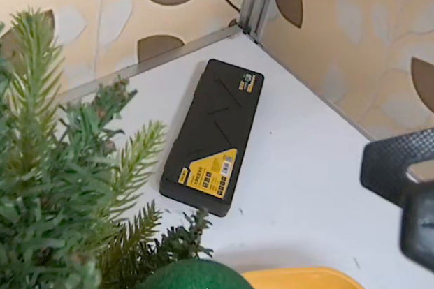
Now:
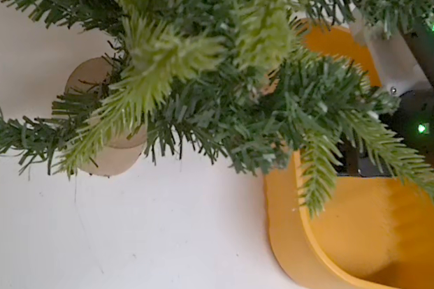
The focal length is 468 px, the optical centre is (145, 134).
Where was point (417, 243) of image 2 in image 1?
out of view
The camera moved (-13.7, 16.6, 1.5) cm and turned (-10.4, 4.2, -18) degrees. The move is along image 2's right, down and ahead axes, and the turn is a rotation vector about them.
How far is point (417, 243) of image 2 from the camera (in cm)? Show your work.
In image 1: out of view, so can't triangulate
Depth by eye ≈ 42.4 cm
